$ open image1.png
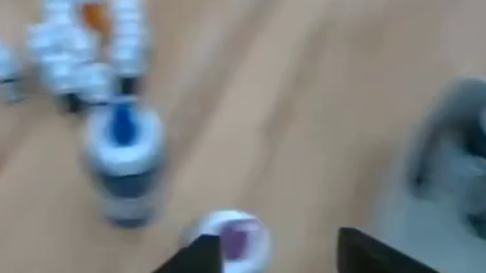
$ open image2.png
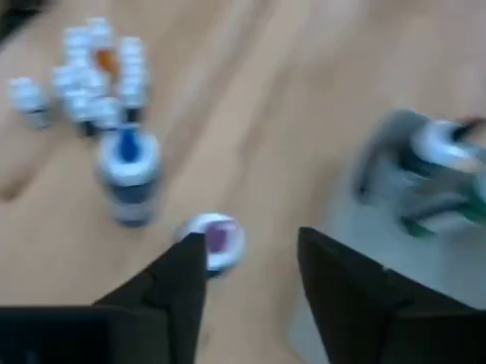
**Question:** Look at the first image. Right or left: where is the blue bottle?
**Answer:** left

